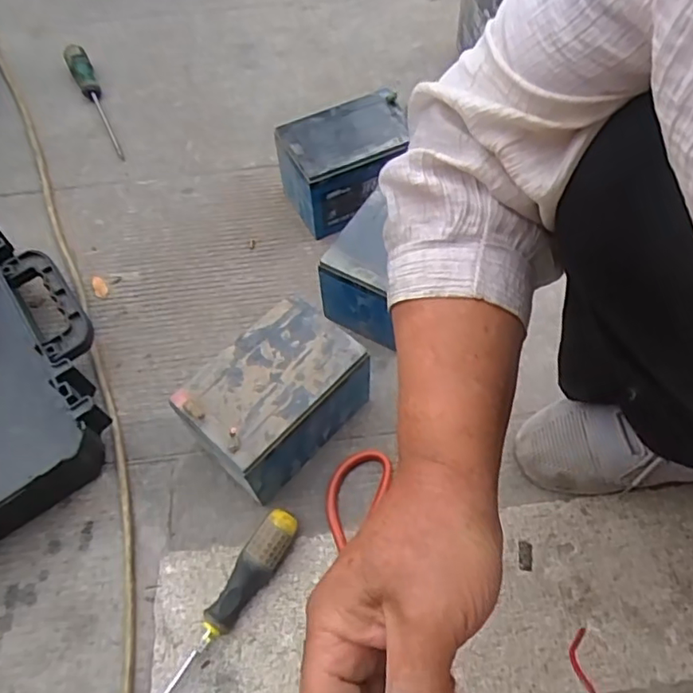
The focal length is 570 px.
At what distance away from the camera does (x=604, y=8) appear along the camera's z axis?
18.7 centimetres

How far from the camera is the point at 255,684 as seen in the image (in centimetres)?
46.1

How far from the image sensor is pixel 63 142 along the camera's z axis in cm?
81.2

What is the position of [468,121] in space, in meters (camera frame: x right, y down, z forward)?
(0.056, -0.103, 0.259)

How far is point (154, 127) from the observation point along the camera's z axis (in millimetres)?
831

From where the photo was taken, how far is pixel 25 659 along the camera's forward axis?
480mm

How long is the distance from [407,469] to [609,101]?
0.165 m

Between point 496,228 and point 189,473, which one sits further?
point 189,473

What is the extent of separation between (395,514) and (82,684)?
1.298 ft

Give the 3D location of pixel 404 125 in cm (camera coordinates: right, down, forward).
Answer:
(6.8, -26.1, 67.1)

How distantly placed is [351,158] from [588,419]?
0.368m

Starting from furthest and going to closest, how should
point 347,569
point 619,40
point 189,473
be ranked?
point 189,473 > point 347,569 > point 619,40

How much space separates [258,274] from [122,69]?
495 mm

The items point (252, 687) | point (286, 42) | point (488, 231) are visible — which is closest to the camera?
point (488, 231)

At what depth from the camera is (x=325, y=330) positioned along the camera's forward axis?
511 millimetres

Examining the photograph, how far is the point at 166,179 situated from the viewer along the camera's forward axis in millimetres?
764

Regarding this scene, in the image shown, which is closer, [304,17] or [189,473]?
[189,473]

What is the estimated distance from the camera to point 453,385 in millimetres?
257

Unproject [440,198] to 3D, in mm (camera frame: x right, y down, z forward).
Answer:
(46, -72, 278)

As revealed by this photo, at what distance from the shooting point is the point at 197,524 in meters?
0.528

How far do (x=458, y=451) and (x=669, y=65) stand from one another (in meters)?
0.157

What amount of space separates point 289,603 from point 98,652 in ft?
0.540

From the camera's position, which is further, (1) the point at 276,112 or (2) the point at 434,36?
(2) the point at 434,36
